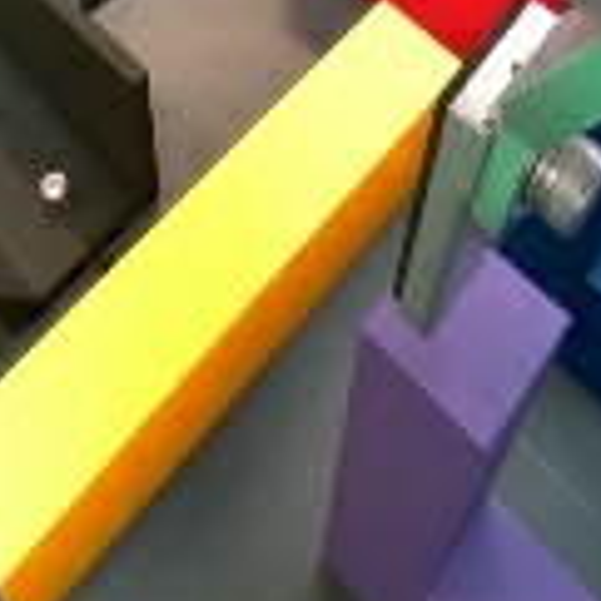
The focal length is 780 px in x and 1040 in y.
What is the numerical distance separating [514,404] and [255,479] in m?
0.115

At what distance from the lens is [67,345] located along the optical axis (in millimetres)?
222

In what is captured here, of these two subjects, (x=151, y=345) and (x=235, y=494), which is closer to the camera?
(x=151, y=345)

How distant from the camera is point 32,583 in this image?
20.6 centimetres

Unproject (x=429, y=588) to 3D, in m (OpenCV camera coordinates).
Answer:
(0.031, 0.053, 0.196)

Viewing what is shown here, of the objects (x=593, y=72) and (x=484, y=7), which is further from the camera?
(x=484, y=7)

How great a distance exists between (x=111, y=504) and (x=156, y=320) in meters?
0.042

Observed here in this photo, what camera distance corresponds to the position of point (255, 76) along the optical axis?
323mm

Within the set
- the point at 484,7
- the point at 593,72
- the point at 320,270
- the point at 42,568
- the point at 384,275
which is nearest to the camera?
the point at 593,72

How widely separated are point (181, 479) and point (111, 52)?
110 mm

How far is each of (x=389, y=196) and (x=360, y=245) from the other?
0.056 ft

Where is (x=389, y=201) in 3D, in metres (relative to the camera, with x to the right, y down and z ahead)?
(0.032, -0.027, 0.285)

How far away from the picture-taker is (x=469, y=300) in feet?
0.528

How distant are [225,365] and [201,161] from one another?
85 mm

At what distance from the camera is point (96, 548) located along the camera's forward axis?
0.751 feet

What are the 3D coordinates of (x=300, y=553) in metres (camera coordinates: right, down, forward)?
(-0.001, 0.058, 0.240)

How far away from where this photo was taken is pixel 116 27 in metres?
0.332

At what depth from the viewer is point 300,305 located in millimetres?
265

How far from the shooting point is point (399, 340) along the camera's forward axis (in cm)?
15.6

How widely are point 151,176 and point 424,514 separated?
15.2cm

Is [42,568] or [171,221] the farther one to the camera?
[171,221]

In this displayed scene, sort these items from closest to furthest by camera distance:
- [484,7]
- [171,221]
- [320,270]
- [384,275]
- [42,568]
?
[42,568] → [171,221] → [320,270] → [384,275] → [484,7]

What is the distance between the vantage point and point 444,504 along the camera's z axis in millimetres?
169
